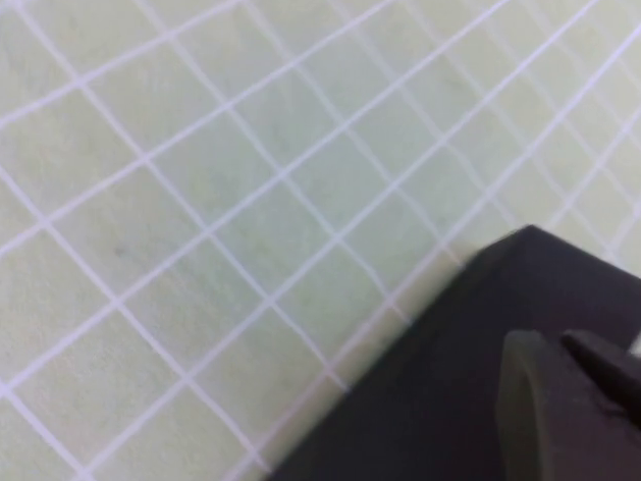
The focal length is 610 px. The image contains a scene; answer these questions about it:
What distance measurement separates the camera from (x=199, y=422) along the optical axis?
228mm

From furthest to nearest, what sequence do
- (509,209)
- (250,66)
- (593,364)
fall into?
(509,209)
(250,66)
(593,364)

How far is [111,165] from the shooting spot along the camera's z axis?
241 mm

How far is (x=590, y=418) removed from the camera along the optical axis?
0.219ft

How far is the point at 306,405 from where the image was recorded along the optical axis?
0.25m

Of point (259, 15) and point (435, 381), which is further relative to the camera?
point (259, 15)

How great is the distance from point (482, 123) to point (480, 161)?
0.02 m

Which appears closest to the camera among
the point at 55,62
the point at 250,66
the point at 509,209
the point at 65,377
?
the point at 65,377

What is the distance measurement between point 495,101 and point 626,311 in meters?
0.15

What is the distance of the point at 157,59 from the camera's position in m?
0.26

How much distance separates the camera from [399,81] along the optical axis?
0.33m

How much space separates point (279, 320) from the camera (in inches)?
10.00

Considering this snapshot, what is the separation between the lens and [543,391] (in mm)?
79

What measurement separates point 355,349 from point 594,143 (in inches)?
8.79

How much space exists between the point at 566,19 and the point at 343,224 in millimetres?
245

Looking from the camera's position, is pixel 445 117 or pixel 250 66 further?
pixel 445 117

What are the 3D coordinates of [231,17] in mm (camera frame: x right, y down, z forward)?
(-41, -103, 288)

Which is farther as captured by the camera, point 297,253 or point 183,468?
point 297,253

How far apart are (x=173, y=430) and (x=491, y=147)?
0.739 ft

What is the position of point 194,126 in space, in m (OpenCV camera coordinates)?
(-0.054, -0.048, 0.262)

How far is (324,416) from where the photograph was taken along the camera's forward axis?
25.1 centimetres

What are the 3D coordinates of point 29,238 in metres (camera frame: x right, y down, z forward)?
(-0.104, -0.001, 0.221)

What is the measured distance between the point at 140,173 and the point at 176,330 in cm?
6.4
